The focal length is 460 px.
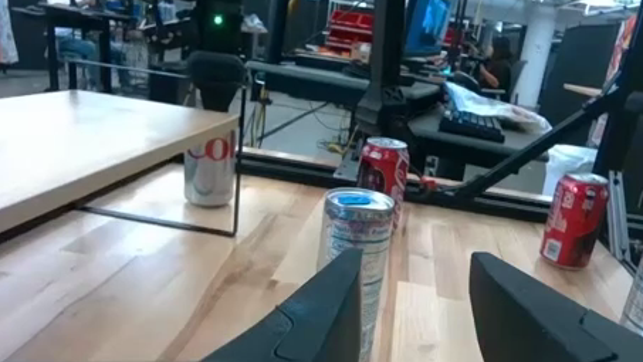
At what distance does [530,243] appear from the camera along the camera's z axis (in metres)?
0.638

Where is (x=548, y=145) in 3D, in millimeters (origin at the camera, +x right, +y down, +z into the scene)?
(370, -58, 710)

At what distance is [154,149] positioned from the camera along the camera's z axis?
0.362 metres

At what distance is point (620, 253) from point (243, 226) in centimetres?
52.9

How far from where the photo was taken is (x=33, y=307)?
0.405 m

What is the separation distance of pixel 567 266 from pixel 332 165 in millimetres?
441

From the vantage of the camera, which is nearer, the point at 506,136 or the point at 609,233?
the point at 609,233

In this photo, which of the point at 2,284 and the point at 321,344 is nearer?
the point at 321,344

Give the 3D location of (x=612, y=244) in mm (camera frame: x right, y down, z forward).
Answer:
(427, 94, 625)

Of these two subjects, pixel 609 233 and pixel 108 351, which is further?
pixel 609 233

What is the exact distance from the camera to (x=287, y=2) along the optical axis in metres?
1.235

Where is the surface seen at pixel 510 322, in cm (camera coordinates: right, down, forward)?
(3.3, 2.5, 7.7)

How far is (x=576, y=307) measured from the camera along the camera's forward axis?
2.77 inches

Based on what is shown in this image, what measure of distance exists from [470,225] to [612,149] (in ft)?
0.858

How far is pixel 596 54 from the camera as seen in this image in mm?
3632

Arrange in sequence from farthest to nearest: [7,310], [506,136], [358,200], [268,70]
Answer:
[268,70]
[506,136]
[7,310]
[358,200]

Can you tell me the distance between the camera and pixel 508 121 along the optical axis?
1127 millimetres

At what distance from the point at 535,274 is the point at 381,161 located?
0.240 meters

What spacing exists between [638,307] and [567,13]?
4.439 metres

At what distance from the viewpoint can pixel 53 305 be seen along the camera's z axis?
0.410 metres

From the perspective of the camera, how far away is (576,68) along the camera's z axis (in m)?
3.801

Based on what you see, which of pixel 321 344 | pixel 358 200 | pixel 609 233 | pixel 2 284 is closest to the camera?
pixel 321 344

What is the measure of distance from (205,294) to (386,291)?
0.180m
